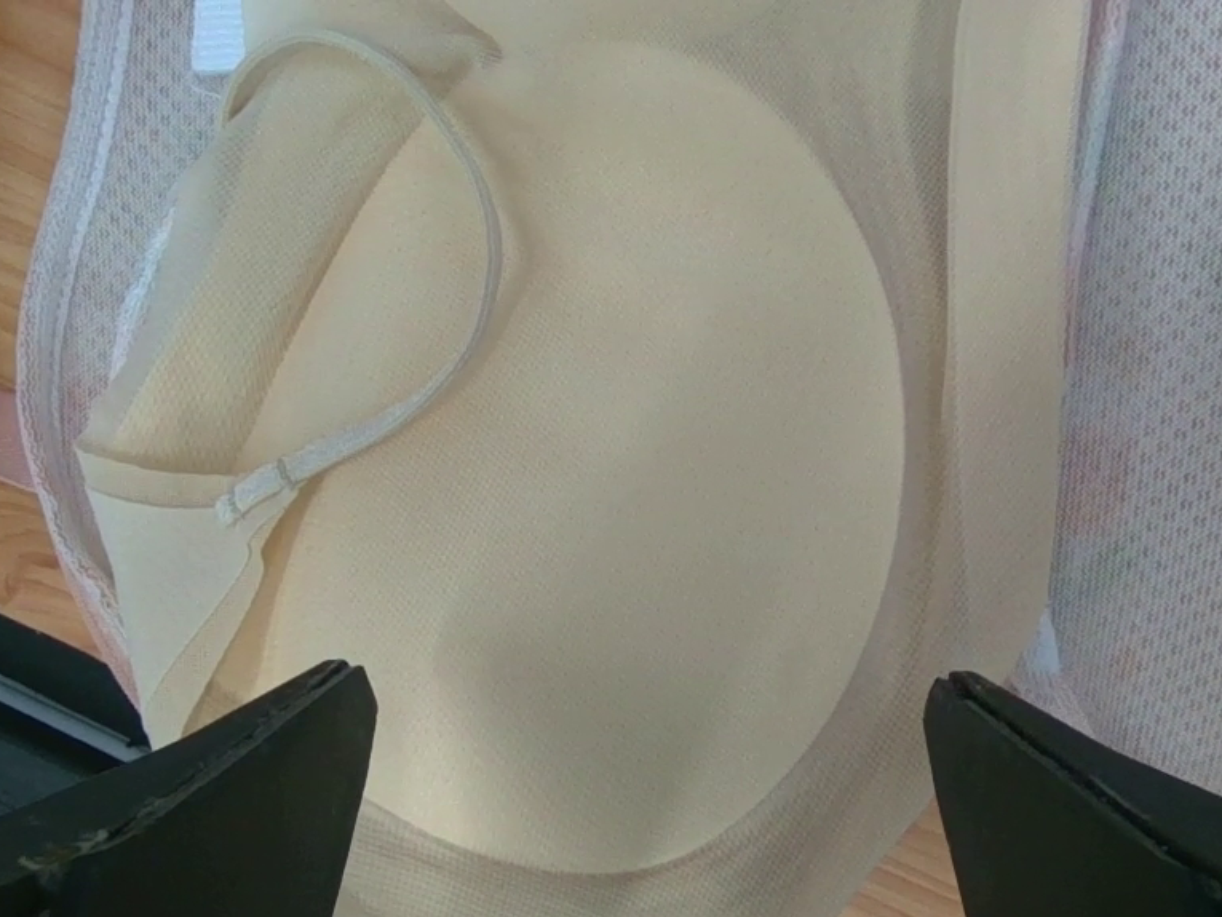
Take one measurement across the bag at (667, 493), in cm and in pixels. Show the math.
Real size ≈ 18.3 cm
Edge pixels: (39, 493), (1053, 493)
Apparent size = 1053 − 39 = 1014 px
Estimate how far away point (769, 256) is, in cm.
15.5
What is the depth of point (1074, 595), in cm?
18.8
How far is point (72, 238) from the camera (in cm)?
18.8
